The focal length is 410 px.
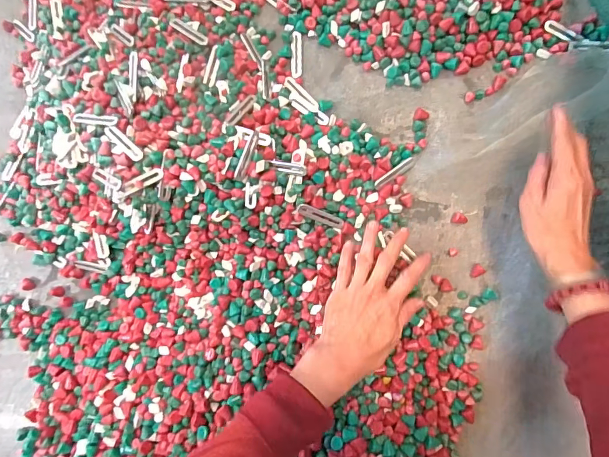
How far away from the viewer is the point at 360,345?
386mm

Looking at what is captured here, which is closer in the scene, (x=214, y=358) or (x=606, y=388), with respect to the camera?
(x=606, y=388)

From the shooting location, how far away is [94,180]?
48.2 centimetres

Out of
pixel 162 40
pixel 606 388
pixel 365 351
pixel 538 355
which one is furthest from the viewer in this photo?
pixel 162 40

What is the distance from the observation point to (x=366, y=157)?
477 millimetres

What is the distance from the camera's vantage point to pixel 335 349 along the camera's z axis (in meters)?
0.382

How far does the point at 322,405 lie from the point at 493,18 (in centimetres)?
46.2

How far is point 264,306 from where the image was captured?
46.3 cm

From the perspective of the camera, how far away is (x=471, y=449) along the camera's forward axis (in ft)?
1.452

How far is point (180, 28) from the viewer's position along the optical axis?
1.678ft

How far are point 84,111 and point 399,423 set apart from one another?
1.642 feet

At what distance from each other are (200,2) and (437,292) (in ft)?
1.537

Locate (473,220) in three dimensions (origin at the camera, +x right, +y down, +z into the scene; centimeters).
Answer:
(19.5, -0.9, 46.4)

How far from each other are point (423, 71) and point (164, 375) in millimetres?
468

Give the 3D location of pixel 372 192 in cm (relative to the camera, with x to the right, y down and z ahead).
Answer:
(8.0, -4.3, 47.4)

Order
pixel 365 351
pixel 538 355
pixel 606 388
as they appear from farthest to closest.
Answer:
pixel 538 355 > pixel 365 351 > pixel 606 388

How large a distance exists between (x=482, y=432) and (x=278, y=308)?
263 millimetres

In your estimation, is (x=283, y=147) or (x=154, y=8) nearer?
(x=283, y=147)

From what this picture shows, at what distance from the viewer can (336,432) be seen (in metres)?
0.438

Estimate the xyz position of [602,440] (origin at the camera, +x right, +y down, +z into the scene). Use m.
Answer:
(0.221, 0.157, 0.296)

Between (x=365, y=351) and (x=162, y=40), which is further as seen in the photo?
(x=162, y=40)

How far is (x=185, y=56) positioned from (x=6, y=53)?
0.289 metres

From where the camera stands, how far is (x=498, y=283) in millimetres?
451
